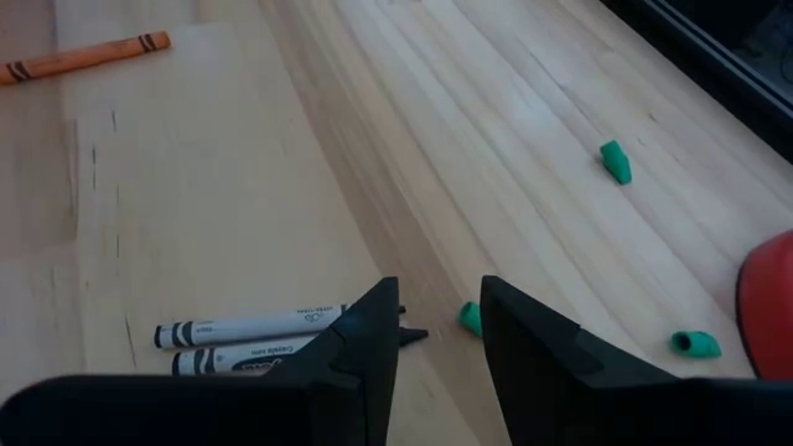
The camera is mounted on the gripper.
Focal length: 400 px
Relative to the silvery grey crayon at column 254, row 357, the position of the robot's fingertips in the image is higher.
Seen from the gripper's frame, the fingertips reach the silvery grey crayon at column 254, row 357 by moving 0.063 m to the left, 0.039 m down and 0.021 m forward.
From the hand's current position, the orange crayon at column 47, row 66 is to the left.
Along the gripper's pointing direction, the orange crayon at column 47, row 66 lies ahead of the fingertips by 0.124 m.
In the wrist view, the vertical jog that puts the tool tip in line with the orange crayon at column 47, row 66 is 0.060 m up.
